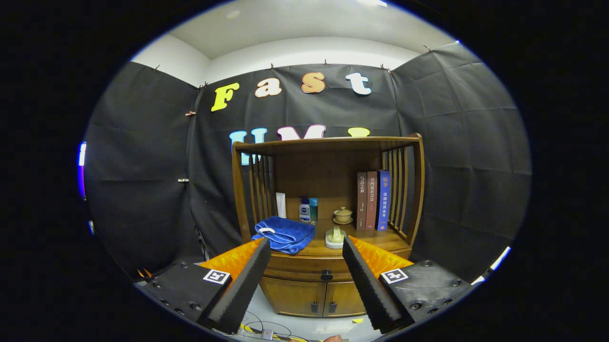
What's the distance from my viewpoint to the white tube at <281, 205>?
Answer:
0.750 m
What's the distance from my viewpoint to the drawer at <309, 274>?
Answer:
0.438 m
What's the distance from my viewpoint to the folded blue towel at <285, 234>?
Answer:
0.475 m
